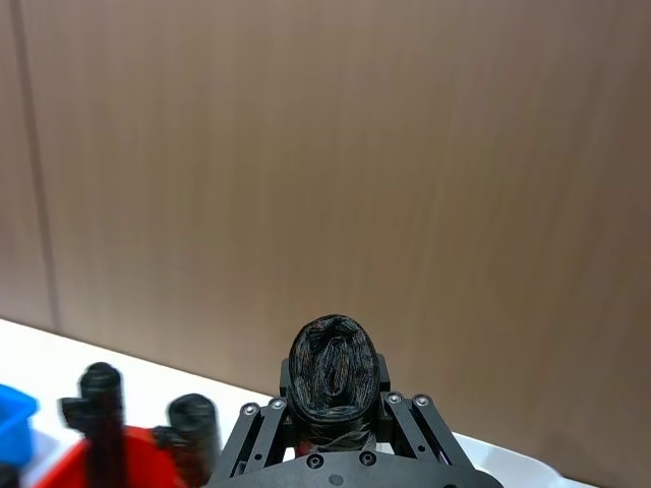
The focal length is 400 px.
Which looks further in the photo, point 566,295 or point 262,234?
point 262,234

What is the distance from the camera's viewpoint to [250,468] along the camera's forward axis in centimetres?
11.3

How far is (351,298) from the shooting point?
0.508 metres

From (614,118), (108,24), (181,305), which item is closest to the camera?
(614,118)

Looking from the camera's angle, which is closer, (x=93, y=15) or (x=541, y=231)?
(x=541, y=231)

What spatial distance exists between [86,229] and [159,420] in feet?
0.951

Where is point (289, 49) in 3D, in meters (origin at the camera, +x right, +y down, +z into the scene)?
(-0.037, -0.213, 0.435)

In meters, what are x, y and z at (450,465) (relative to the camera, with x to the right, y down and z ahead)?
(0.036, 0.062, 0.112)

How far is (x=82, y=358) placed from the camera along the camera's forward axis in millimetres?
615

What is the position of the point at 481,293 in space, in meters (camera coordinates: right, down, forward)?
(0.183, 0.057, 0.463)

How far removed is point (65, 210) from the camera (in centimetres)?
57.8

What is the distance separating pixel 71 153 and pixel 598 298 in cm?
68.0

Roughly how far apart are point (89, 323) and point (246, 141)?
1.335 feet

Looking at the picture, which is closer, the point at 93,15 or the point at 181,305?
the point at 93,15

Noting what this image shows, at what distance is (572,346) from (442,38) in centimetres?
36.6

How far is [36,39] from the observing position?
1.655 feet

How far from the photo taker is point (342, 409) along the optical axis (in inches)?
5.11

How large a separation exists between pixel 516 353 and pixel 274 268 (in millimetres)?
313

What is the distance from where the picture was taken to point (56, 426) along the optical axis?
0.493m

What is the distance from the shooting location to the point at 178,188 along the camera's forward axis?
523 millimetres

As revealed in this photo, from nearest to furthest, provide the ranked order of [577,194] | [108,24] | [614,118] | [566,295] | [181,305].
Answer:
[614,118] < [577,194] < [566,295] < [108,24] < [181,305]

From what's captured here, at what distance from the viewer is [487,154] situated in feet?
1.364

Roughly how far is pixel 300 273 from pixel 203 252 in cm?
13.8
